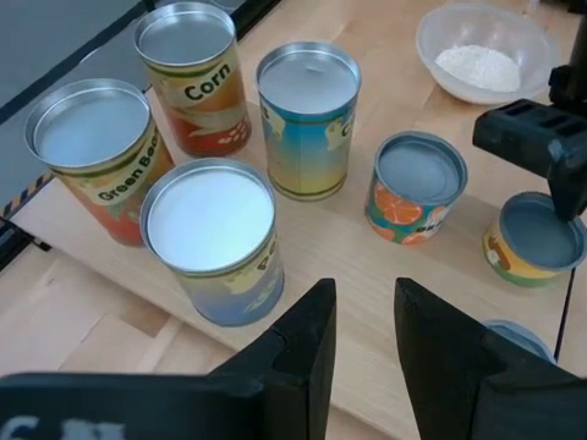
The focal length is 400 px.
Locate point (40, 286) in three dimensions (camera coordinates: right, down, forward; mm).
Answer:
(-209, 56, 344)

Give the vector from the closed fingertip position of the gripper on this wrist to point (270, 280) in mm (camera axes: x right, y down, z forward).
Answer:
(-32, 16, 132)

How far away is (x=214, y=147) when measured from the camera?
33.4 centimetres

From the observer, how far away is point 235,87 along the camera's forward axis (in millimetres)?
299

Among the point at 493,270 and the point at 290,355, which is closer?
the point at 290,355

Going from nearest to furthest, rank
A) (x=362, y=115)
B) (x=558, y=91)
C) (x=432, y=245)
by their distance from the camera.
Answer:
(x=558, y=91) < (x=432, y=245) < (x=362, y=115)

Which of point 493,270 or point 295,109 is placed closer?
point 295,109

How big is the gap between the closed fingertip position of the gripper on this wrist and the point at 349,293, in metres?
0.191

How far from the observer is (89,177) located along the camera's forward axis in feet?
0.755

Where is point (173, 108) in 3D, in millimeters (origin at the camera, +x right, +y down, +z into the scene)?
(-88, -83, 301)

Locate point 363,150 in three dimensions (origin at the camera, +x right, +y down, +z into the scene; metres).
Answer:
(0.075, -0.073, 0.415)

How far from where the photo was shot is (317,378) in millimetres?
65

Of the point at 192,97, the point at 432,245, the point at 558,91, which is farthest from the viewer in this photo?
the point at 432,245

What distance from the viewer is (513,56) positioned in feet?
1.516

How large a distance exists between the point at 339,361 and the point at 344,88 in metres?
0.183

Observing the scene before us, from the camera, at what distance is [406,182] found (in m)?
0.274

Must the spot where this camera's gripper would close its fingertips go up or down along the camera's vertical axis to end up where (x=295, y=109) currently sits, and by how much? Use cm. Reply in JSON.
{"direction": "up", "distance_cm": 8.8}

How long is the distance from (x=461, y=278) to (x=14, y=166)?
69.09 inches

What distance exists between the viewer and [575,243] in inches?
10.58

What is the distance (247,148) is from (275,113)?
0.366 ft

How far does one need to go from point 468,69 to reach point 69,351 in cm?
50.3

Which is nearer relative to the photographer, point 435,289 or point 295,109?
point 295,109

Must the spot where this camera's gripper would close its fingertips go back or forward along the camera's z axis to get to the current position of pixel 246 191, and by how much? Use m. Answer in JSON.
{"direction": "forward", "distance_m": 0.107}

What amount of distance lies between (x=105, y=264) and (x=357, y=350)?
0.195 metres

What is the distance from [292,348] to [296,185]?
247 millimetres

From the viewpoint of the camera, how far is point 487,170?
0.400 m

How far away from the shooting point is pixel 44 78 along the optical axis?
1767mm
